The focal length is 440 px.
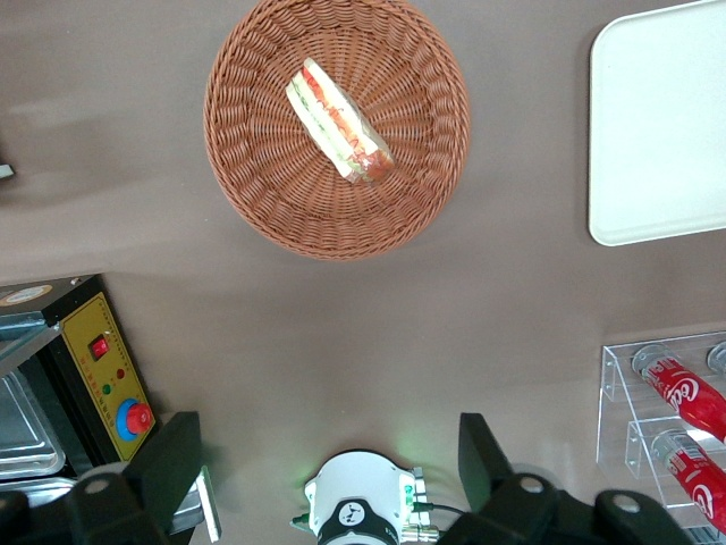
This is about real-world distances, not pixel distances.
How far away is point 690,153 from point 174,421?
2.092 ft

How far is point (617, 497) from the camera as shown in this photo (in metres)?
0.097

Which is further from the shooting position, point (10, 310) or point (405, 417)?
point (405, 417)

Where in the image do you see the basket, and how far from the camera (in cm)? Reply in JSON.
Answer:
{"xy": [262, 170], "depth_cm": 54.3}

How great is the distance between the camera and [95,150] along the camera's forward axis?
548mm

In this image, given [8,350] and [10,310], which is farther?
[10,310]

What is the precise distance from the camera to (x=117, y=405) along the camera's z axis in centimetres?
60.9

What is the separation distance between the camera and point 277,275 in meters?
0.609

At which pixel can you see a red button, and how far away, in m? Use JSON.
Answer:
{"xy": [100, 348], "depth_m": 0.589}

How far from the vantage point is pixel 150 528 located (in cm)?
8.5

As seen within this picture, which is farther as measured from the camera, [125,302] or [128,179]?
[125,302]

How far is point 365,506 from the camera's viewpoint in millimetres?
626

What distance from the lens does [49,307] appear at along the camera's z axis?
1.690ft

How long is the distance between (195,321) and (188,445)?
536mm

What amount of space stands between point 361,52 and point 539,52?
0.665 ft

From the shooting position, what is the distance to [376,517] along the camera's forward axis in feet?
2.024

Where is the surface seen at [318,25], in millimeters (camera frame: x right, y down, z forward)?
(-52, -275, 476)

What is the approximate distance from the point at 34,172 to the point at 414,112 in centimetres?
48.7

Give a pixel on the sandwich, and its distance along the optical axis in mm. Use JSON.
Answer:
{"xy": [338, 124], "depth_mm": 436}

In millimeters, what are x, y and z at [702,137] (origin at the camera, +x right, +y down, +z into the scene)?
(406, -170, 528)
